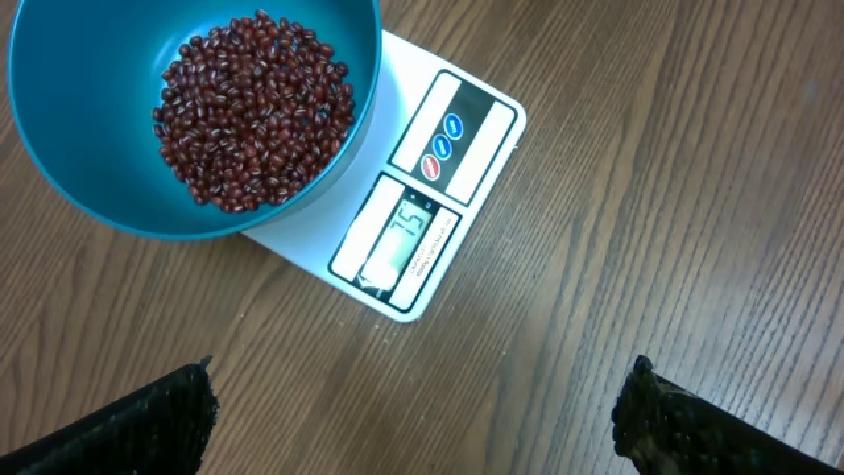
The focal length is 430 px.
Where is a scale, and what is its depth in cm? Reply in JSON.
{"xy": [373, 236], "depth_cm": 25.5}
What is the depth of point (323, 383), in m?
0.27
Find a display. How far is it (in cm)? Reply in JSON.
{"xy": [402, 232], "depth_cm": 25.6}
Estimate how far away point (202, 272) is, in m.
0.28
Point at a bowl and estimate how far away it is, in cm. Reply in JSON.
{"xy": [92, 46], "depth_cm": 21.7}
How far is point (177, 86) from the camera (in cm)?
24.3
